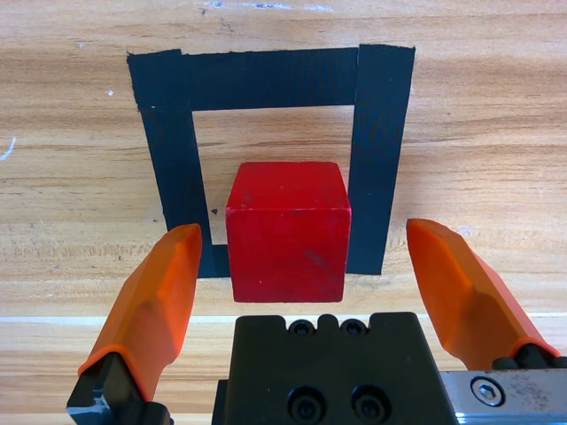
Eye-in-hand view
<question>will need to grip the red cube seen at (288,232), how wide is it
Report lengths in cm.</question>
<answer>Roughly 3.8 cm.</answer>
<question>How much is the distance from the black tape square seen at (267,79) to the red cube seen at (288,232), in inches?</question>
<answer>Roughly 2.3 in.</answer>
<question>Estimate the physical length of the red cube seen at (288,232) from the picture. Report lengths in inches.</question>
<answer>Roughly 2.1 in.</answer>
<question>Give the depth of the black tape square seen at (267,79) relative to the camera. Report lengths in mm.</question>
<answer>Roughly 127 mm.</answer>
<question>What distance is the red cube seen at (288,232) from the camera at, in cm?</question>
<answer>Roughly 10.8 cm.</answer>
